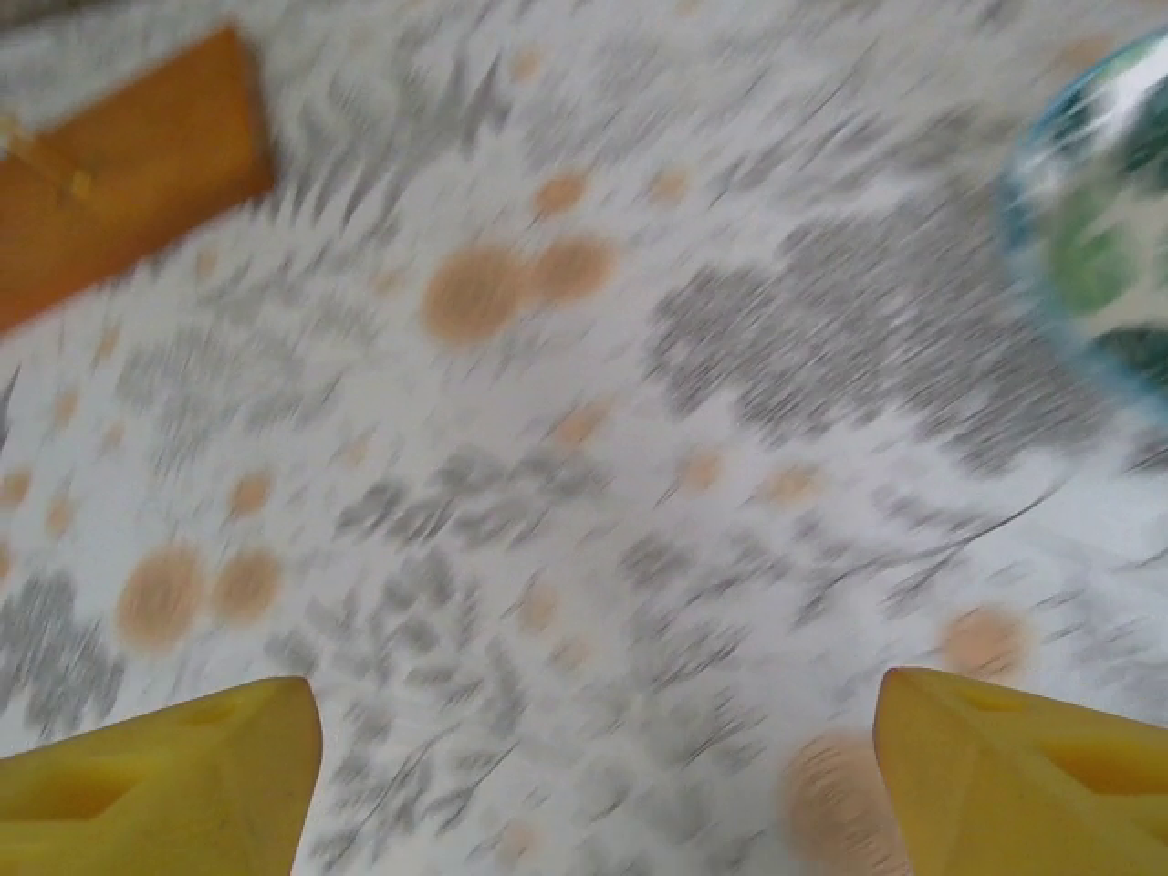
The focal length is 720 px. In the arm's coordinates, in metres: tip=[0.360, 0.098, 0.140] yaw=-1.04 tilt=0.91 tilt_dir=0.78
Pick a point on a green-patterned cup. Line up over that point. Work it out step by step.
Green-patterned cup: at (1105, 238)
Spot straight below the gripper: (730, 737)
Offset right in the image ≈ 0.124 m
Offset up in the image ≈ 0.128 m
Image right, in the arm's axes = (cos(yaw), sin(yaw)) = (cos(-1.04), sin(-1.04)) = (0.506, -0.862)
Image up, in the arm's axes = (-sin(yaw), cos(yaw)) = (0.862, 0.506)
Move = offset right × image right + offset up × image up = 0.124 × (0.506, -0.862) + 0.128 × (0.862, 0.506) = (0.173, -0.042) m
Target = tip + move = (0.360, 0.098) + (0.173, -0.042) = (0.533, 0.056) m
Distance to move = √(0.173² + (-0.042)²) = 0.178 m
Lined up before the move (within 0.02 m)? 0.178 ≥ 0.02, so no
